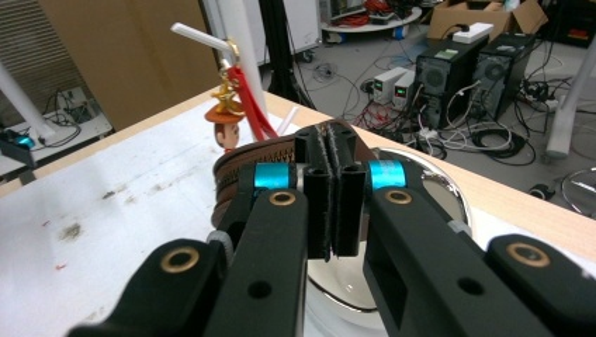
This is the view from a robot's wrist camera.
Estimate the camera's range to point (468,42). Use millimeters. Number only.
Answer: 1380
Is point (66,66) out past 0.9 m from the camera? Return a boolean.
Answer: True
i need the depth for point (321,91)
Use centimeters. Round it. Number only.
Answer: 204
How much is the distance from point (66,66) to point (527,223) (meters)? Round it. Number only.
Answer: 2.59
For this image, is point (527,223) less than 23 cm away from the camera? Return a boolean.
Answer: False
